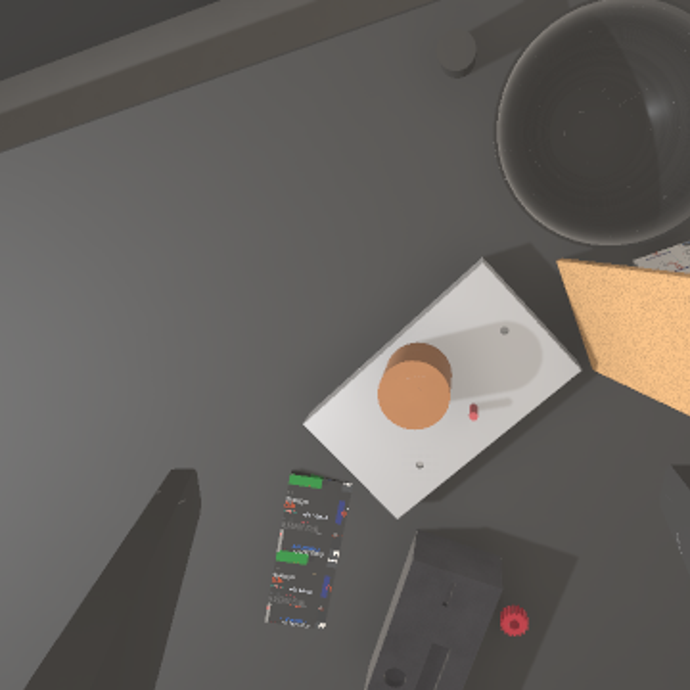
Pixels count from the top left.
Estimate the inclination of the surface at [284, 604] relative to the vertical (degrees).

81 deg

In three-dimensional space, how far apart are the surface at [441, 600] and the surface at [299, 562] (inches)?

5.1 inches

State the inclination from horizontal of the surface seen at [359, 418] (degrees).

0 deg

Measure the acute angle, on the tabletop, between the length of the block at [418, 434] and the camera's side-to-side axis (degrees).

45 deg

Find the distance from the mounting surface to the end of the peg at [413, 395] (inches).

1.9 inches

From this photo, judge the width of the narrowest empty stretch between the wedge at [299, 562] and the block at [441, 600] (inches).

1.9 inches

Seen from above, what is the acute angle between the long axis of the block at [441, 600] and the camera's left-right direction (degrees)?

74 deg

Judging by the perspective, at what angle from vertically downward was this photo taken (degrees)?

18 deg

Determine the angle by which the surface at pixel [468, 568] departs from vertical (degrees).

1 deg

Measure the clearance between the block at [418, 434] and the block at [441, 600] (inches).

1.1 inches

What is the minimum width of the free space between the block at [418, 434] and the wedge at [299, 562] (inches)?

0.7 inches

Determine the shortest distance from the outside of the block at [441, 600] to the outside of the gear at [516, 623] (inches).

0.7 inches

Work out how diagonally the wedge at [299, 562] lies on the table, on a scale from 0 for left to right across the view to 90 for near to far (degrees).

80 deg

